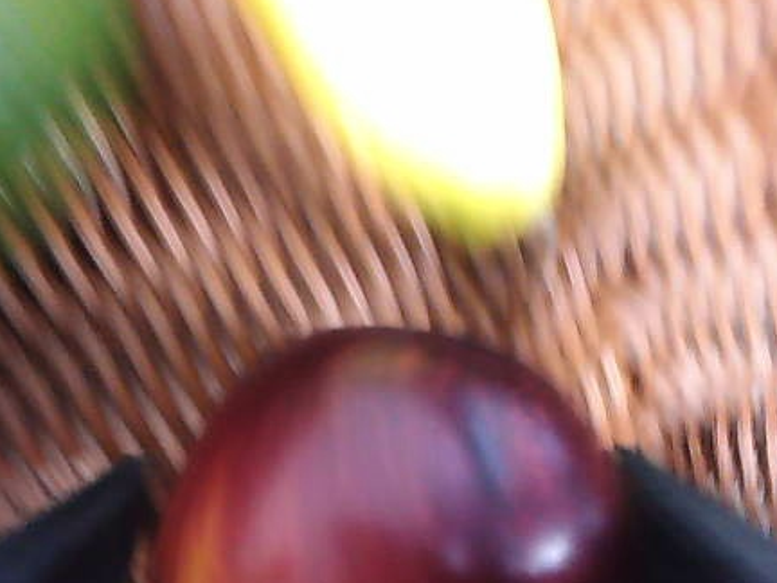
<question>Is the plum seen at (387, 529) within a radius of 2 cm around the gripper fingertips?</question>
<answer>nope</answer>
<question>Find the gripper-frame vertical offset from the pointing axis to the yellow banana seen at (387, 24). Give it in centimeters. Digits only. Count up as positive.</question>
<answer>+6</answer>
